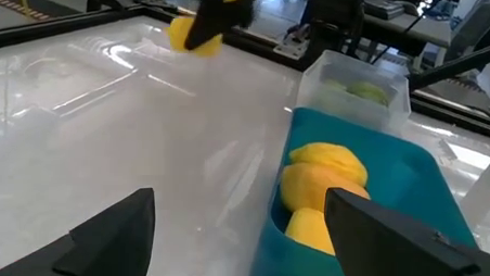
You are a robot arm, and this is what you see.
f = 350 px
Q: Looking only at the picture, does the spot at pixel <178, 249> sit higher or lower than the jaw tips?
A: Lower
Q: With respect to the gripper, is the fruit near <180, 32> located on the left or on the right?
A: Left
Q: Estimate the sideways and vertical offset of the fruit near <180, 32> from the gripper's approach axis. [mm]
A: 45 millimetres left; 42 millimetres up
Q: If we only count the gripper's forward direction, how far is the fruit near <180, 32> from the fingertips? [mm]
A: 353 millimetres
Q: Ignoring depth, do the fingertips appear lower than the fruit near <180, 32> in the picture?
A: Yes
